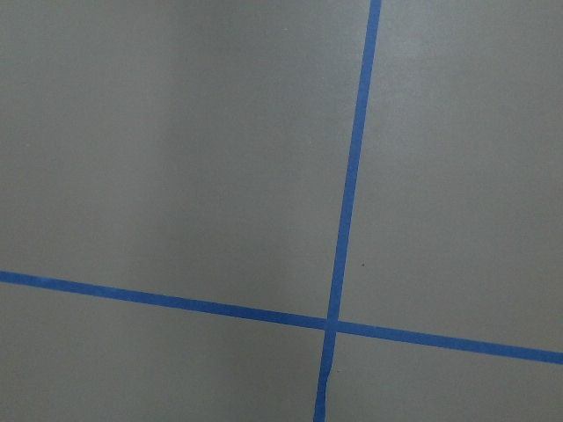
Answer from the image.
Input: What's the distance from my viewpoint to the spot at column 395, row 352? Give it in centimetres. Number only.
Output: 35.5
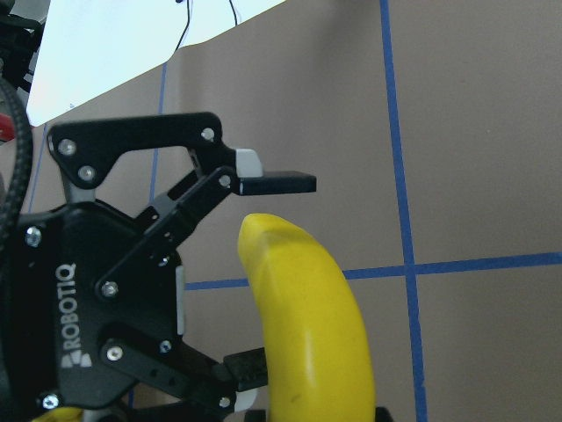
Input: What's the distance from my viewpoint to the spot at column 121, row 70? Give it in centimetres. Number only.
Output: 100.4
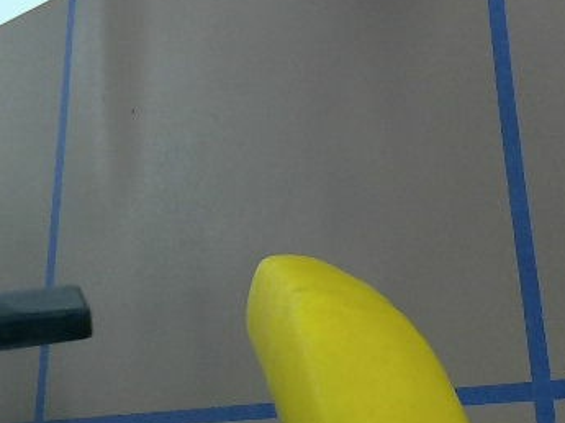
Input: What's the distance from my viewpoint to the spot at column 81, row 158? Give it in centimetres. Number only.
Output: 65.5
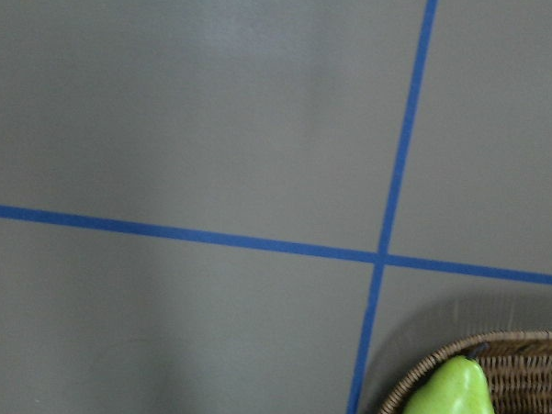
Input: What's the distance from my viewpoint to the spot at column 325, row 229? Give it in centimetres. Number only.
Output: 37.0
